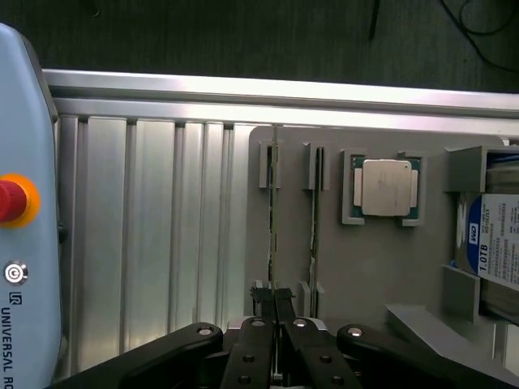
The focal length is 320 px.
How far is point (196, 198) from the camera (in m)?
0.263
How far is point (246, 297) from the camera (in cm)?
25.9
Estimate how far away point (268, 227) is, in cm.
25.6
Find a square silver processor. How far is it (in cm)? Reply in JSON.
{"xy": [386, 177], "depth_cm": 24.3}
